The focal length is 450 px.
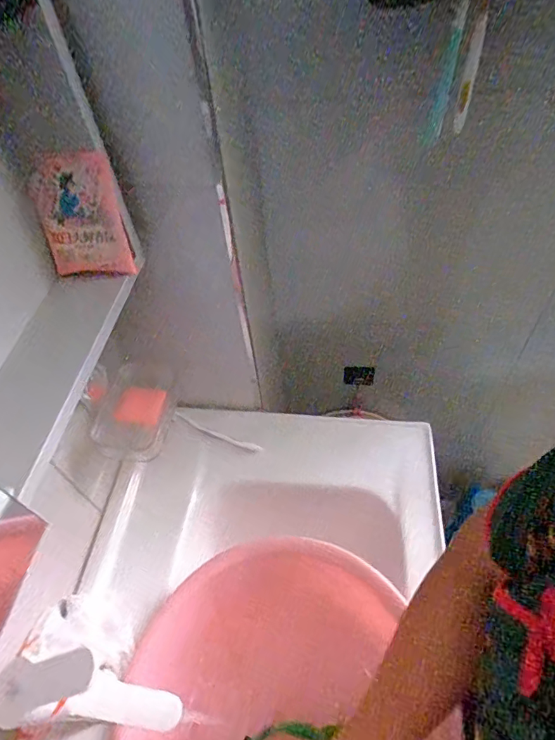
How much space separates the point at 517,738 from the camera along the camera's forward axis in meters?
0.255

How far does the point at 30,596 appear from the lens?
556mm

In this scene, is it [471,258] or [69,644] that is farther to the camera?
[69,644]

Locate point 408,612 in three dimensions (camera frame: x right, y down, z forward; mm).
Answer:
(123, 227, 418)

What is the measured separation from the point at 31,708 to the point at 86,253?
15.83 inches

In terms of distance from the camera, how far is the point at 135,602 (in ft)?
1.947

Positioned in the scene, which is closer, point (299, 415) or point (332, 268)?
point (332, 268)

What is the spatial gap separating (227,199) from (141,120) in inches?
4.25

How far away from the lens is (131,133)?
455 mm

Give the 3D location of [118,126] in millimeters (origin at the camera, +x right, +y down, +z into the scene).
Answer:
(-162, -248, 456)

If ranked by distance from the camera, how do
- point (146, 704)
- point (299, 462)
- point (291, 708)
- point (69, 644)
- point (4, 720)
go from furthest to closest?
point (299, 462) > point (291, 708) > point (69, 644) > point (146, 704) > point (4, 720)

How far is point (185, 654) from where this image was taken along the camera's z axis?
57.4 centimetres

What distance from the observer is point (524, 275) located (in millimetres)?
434

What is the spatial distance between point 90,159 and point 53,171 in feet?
0.138

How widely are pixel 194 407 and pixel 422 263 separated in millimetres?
457

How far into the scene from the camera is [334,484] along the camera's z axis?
695mm

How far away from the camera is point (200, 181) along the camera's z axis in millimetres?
461

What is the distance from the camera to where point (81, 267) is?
1.480 ft

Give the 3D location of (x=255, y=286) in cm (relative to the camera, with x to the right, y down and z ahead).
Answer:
(-2.8, -10.6, 56.3)

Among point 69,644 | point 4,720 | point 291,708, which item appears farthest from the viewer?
point 291,708

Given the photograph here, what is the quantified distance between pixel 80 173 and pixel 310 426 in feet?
1.613

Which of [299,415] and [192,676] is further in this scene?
[299,415]

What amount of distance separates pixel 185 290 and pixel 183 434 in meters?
0.254
